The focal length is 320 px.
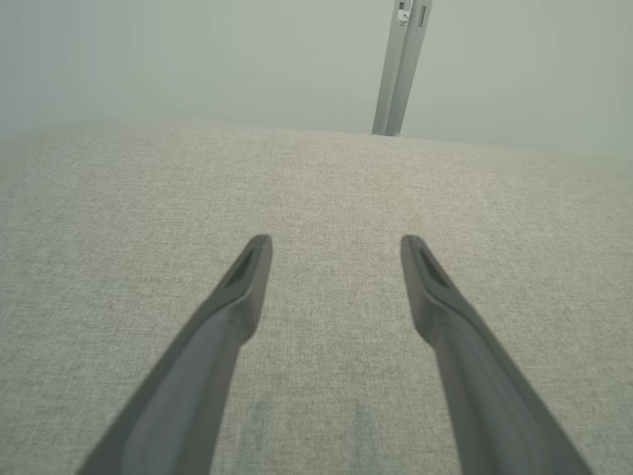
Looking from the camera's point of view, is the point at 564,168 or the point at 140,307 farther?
the point at 564,168

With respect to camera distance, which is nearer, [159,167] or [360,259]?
[360,259]

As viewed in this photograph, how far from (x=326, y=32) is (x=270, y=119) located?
0.210 metres

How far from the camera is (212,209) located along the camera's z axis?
25.8 cm

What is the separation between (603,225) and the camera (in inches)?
11.05

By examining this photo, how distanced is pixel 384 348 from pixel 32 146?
0.410 metres

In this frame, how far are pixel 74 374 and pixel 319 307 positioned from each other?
0.424 ft

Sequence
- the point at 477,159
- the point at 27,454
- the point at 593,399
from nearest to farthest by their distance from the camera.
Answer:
the point at 27,454
the point at 593,399
the point at 477,159

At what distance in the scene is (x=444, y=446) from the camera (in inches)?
5.86

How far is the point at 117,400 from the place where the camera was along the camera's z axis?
0.153 m

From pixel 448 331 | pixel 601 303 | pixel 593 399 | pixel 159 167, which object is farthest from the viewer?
pixel 159 167

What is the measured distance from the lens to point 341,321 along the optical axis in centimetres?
19.0

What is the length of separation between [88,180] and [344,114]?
555 millimetres

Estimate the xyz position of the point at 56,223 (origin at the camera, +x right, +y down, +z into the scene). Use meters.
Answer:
(-0.192, -0.011, 0.238)

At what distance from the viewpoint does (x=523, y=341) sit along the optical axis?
0.187 m

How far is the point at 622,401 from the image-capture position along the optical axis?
0.542 ft

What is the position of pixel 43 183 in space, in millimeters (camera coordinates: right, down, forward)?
(-237, -47, 278)

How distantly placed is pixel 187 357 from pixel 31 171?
0.342 meters

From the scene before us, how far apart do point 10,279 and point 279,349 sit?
0.174 meters

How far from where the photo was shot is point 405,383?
0.549 feet

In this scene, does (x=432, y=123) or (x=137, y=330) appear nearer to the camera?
(x=137, y=330)

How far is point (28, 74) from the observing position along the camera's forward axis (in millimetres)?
641

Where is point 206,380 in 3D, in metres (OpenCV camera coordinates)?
(-0.021, 0.028, 0.064)
